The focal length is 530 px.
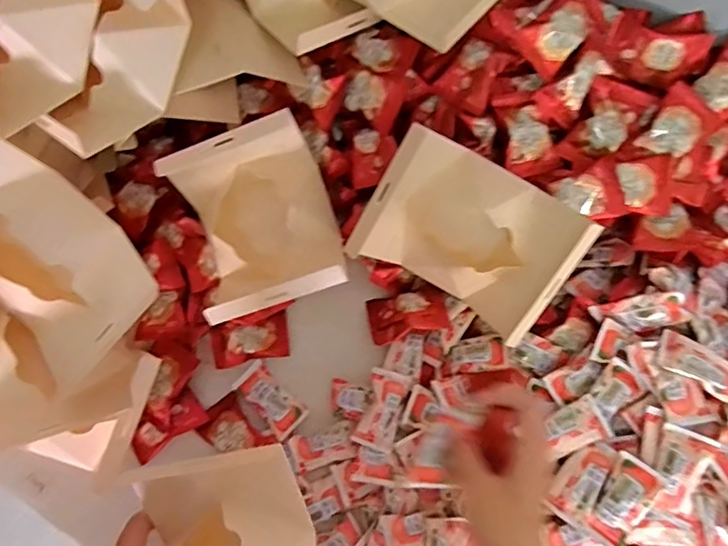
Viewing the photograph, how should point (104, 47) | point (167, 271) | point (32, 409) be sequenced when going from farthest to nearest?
point (167, 271)
point (32, 409)
point (104, 47)

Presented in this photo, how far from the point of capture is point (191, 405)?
52.9cm

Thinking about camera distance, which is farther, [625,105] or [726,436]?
[625,105]

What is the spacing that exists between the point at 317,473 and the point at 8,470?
307mm

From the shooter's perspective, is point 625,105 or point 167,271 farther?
point 167,271

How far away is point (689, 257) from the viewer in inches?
19.41

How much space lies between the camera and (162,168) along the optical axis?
456mm

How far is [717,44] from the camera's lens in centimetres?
46.4

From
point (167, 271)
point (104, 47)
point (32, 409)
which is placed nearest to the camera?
point (104, 47)

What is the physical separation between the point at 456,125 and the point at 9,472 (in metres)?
0.55

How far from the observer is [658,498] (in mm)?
430

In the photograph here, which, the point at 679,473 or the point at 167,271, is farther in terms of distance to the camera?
the point at 167,271

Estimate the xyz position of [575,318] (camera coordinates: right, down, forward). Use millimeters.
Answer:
(202, 43, 510)

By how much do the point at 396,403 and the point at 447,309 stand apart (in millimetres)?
104

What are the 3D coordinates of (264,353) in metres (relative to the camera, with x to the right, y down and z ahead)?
(-0.098, 0.080, 0.525)

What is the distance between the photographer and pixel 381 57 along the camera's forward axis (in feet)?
1.63

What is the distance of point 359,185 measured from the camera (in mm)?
498

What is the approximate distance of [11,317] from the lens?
0.45 m

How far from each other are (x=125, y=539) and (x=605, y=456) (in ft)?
1.27

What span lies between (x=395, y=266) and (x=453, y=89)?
17.6 cm

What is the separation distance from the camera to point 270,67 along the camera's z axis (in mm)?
502

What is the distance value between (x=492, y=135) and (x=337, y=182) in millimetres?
153

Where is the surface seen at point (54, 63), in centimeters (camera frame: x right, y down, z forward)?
(-25.0, -16.9, 42.4)
